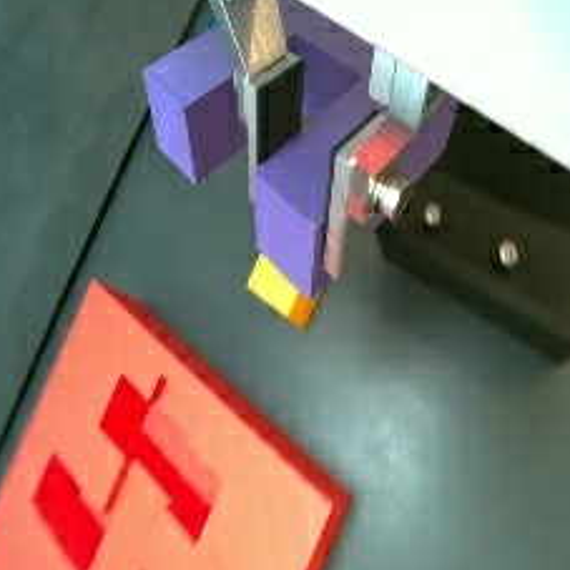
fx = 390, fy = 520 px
> The spot at pixel [76, 390] vs the black fixture located at [495, 249], which is nearer the lens?
The black fixture located at [495, 249].
> Distance from camera to the red board located at [169, 475] minus distance to the spot at pixel [320, 199]: what is it? Answer in m. No need to be exact.
0.15 metres.
> Tell me the distance between the black fixture located at [495, 249] and the red board located at [169, 475]. Answer in m. No need to be exact.
0.26 metres.
> By what amount is the spot at pixel [84, 169] deeper than the spot at pixel [179, 387]? Answer in m. No need to be exact.
0.12 metres.
> What's the camera depth reading for the spot at pixel [166, 290]? Answer in m. No need to be exact.
0.35 metres.
> I'd like the distance from the camera to the spot at pixel [192, 460]. Answer in m. No need to be exact.
0.30 metres.
